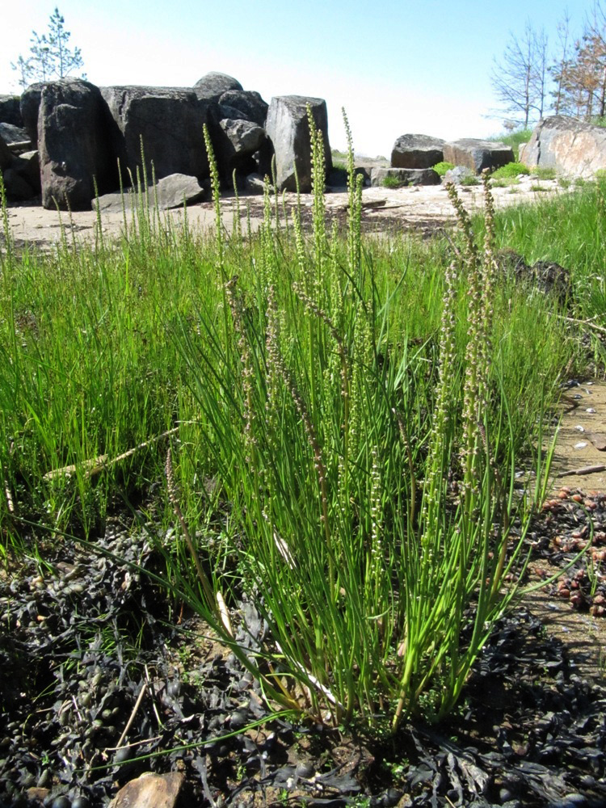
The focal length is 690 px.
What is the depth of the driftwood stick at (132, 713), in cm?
153.6
